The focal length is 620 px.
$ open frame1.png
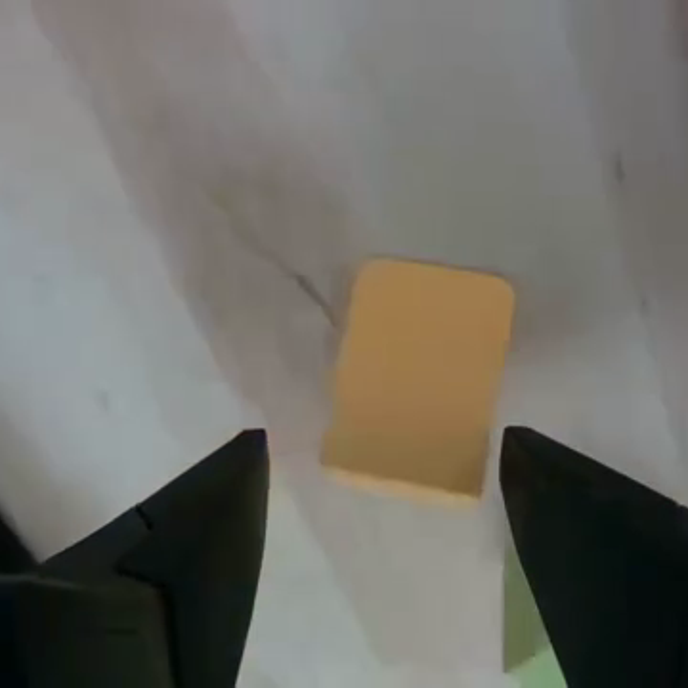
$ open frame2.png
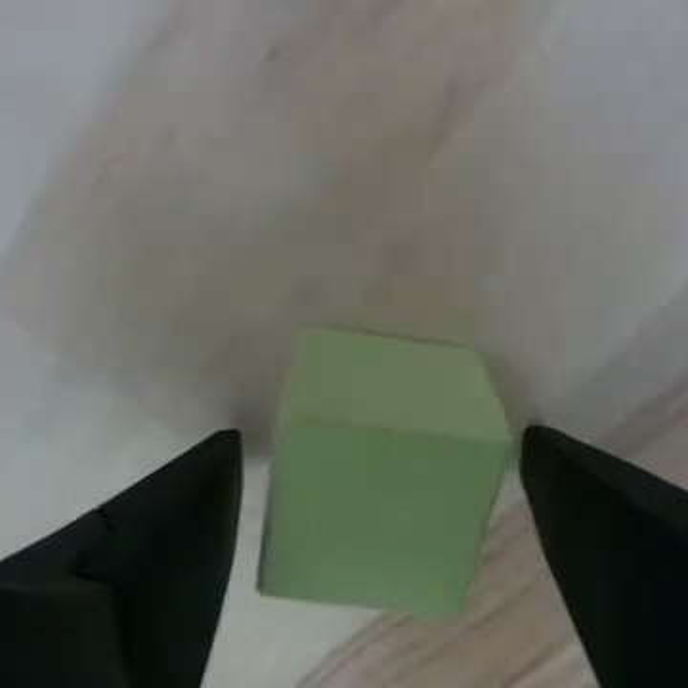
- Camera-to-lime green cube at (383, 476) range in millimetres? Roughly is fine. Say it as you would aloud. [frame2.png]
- eighty-six millimetres
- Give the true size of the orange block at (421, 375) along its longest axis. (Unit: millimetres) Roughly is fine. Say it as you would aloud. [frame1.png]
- forty-six millimetres
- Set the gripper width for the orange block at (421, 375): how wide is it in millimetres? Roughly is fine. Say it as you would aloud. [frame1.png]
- thirty-two millimetres
